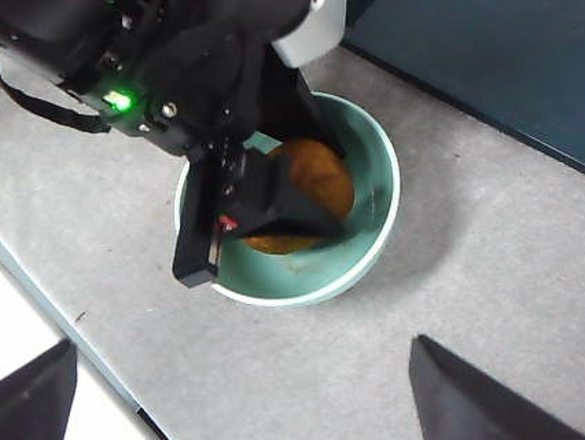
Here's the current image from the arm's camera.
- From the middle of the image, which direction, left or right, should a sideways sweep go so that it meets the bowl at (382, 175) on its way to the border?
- right
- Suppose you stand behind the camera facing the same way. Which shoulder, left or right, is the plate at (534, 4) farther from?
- left
